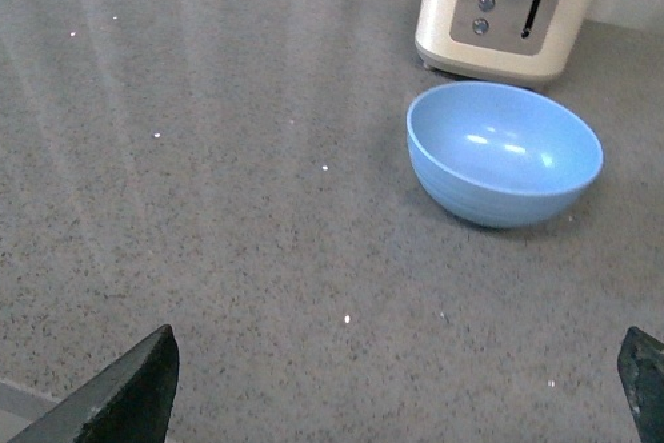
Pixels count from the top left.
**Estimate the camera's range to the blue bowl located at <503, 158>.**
Its depth is about 41.5 centimetres.

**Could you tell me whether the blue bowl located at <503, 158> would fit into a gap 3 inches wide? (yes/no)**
No.

